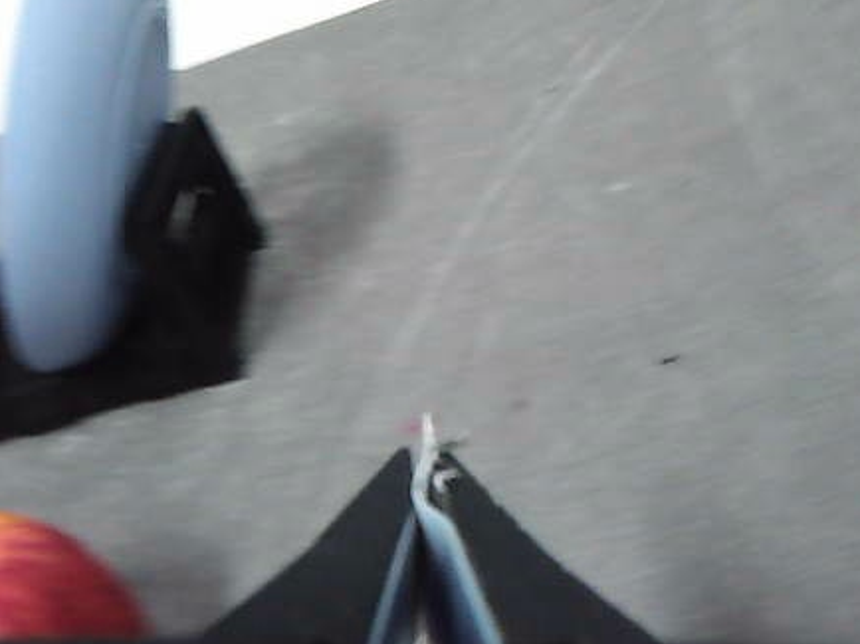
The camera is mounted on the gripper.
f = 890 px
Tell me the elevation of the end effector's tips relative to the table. The tool tip's height over the table is 11.7 centimeters.
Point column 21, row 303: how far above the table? Point column 21, row 303 is 8.0 centimeters above the table.
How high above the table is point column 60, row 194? Measured up from the table, point column 60, row 194 is at 11.1 centimeters.
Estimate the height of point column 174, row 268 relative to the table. Point column 174, row 268 is 5.6 centimeters above the table.
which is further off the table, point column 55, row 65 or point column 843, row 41 The one that's higher is point column 55, row 65.
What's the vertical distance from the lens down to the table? The camera is 21.1 centimeters above the table.
